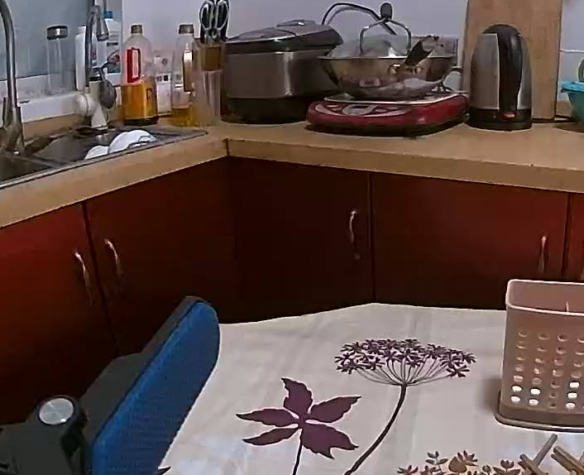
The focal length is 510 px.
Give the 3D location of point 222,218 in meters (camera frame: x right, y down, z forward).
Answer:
(-0.156, -0.039, 1.144)

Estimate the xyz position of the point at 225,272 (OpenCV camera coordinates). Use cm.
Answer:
(-15.5, 8.2, 117.4)

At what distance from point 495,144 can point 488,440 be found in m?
0.610

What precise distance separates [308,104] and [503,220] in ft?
2.026

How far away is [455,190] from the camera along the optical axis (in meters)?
0.834

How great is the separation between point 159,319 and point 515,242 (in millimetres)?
704

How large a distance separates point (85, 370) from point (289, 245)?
0.505 metres

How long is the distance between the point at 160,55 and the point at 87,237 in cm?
81.9

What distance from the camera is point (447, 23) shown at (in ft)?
4.151

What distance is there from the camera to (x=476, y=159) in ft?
2.602

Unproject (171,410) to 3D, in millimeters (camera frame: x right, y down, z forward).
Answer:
(-26, 35, 99)

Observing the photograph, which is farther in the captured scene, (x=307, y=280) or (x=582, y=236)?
(x=307, y=280)

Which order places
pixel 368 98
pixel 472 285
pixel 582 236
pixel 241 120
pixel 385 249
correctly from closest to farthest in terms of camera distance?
1. pixel 582 236
2. pixel 472 285
3. pixel 385 249
4. pixel 368 98
5. pixel 241 120

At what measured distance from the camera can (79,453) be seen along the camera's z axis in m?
0.075

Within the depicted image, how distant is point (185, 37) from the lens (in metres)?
1.266

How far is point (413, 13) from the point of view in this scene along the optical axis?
1.314 m

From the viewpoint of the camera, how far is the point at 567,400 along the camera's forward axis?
0.435 metres

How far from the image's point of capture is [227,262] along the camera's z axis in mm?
1179

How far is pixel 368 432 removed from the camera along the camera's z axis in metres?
0.501

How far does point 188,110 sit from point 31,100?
0.472 meters

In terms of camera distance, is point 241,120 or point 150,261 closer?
point 150,261

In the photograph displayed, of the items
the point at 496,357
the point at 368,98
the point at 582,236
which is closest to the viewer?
the point at 496,357
